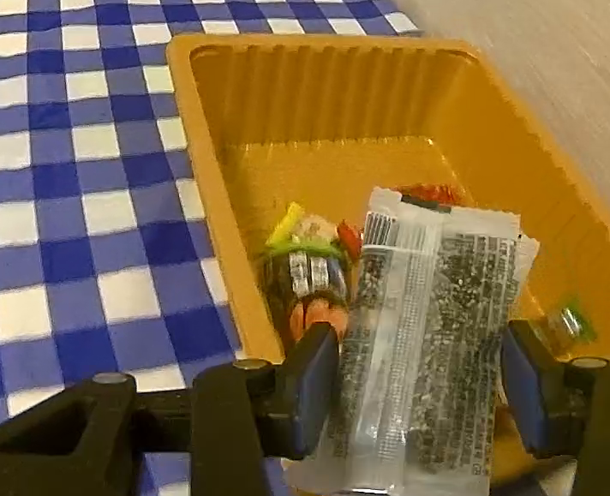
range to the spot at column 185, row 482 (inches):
10
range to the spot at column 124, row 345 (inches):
11
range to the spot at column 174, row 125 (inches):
15
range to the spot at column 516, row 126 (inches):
15
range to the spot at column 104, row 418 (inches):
3
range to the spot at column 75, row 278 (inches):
12
